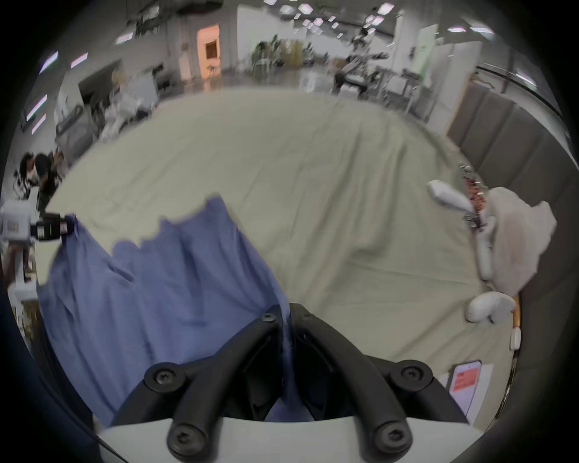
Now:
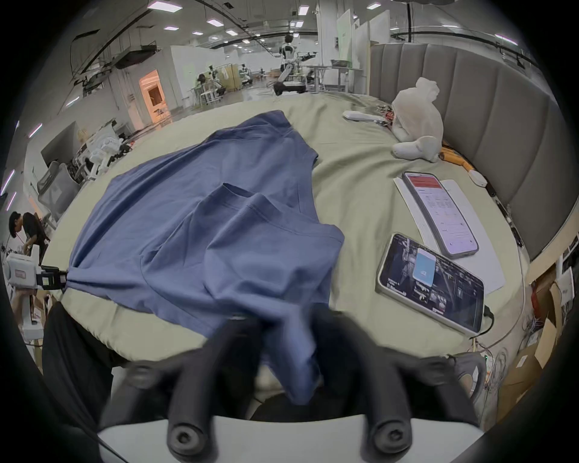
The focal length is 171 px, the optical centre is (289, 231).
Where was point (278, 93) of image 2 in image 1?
[337, 84]
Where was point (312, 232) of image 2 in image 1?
out of view
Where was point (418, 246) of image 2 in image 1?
out of view
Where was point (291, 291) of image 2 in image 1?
out of view
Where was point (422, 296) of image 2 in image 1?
out of view
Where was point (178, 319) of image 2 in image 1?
out of view
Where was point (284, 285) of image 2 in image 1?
out of view
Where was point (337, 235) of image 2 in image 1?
out of view
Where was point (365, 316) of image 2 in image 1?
out of view
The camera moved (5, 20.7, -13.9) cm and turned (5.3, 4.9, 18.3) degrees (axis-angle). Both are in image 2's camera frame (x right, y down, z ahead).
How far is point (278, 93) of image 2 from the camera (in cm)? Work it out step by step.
Same point in image 1: (337, 84)
Lens distortion: too large to triangulate
Estimated depth ~ 299.3 cm
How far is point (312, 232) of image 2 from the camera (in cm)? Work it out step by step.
Same point in image 1: out of view, so can't triangulate
Estimated depth ~ 17.6 cm
